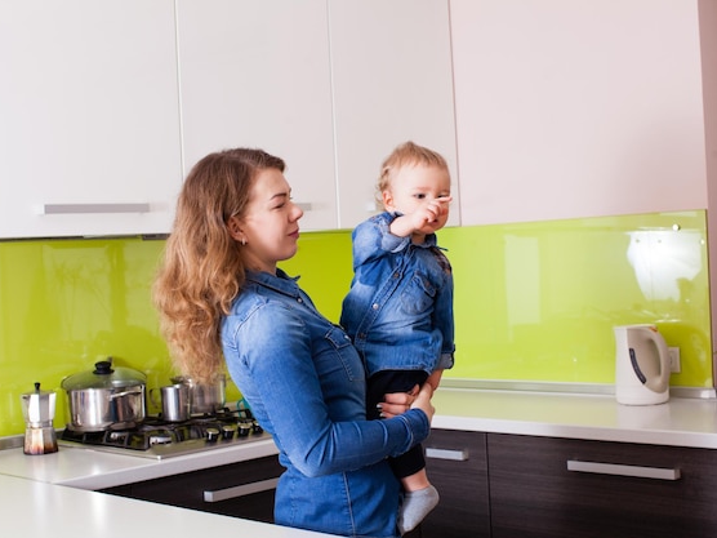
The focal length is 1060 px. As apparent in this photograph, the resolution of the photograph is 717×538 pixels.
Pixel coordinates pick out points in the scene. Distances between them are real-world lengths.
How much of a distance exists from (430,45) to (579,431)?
146 cm

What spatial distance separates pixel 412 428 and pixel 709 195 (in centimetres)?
157

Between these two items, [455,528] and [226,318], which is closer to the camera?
[226,318]

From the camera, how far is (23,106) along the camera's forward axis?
2.48 meters

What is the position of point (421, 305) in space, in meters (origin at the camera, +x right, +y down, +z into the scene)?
(0.12, 0.07, 2.05)

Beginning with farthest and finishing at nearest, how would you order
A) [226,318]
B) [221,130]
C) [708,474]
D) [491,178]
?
[491,178] > [221,130] > [708,474] > [226,318]

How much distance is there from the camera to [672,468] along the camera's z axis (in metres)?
2.48

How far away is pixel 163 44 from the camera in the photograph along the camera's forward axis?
9.02ft

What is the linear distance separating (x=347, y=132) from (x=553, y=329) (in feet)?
2.93

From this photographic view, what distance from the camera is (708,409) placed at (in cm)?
279

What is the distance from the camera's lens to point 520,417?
2.82 meters

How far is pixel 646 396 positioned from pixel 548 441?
0.38 meters

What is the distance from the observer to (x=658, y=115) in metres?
3.07

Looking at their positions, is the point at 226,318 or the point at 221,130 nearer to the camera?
the point at 226,318

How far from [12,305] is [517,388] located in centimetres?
158

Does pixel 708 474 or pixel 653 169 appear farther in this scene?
pixel 653 169

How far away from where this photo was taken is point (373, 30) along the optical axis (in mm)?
3303

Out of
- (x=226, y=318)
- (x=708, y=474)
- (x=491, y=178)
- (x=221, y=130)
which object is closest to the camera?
(x=226, y=318)

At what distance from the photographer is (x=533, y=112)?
132 inches

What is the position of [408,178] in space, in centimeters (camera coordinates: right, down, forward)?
(10, -18, 210)

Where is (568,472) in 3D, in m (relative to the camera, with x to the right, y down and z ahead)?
(0.53, 0.51, 2.67)

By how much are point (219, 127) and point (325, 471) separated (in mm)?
1410

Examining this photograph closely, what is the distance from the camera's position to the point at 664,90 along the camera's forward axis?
3056mm
